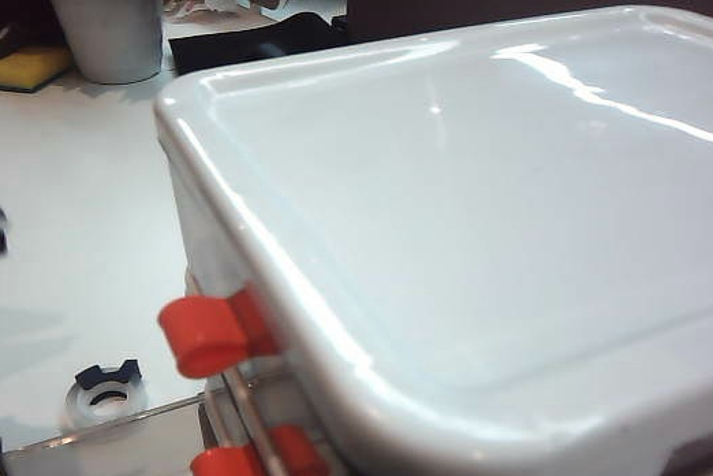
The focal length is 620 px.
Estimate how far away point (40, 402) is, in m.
0.408
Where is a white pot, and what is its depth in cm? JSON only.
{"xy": [109, 19], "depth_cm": 79.0}
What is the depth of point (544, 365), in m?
0.077
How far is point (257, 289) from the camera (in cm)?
9.7
